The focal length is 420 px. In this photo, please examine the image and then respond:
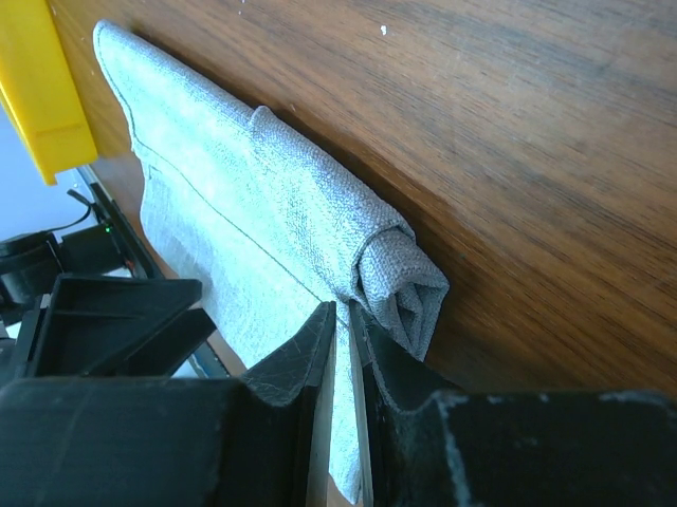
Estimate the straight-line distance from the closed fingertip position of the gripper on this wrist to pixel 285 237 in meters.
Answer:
0.038

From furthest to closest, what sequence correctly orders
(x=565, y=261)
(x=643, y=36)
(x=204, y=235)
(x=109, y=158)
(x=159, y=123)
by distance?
(x=109, y=158) > (x=204, y=235) > (x=159, y=123) > (x=565, y=261) > (x=643, y=36)

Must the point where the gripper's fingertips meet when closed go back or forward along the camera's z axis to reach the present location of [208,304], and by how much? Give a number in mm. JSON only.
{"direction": "forward", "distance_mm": 117}

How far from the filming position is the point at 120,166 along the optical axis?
411mm

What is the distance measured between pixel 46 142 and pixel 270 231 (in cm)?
40.7

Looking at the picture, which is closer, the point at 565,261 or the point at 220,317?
the point at 565,261

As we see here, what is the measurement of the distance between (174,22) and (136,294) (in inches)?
6.10

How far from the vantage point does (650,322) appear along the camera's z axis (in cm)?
7.8

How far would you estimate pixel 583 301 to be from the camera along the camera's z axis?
3.42 inches

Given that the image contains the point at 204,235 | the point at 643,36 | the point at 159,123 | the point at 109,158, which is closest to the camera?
the point at 643,36

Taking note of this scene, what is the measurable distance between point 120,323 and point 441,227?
0.214m

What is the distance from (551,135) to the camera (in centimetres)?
7.9

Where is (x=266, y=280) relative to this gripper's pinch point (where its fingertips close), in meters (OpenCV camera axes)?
(-0.037, -0.008, 0.050)

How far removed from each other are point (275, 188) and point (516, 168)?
0.083 m

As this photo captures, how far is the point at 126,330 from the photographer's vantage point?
0.799 ft

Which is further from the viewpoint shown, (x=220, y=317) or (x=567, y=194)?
(x=220, y=317)

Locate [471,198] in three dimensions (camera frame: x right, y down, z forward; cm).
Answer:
(3.0, -1.5, 9.9)

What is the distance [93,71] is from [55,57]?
104 millimetres

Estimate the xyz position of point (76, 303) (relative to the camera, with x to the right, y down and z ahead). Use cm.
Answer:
(-16.2, 2.6, 24.7)

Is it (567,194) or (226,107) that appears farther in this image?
(226,107)

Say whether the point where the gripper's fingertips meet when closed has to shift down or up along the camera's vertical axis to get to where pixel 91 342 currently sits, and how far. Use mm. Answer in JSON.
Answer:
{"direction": "down", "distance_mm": 30}

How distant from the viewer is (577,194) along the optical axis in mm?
79

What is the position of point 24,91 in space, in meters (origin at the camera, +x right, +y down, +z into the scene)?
(-0.315, -0.165, 0.402)

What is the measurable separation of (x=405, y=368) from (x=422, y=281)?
0.031 m

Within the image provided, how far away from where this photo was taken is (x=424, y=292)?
0.118m

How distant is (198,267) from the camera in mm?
268

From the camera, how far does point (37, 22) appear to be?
38.2cm
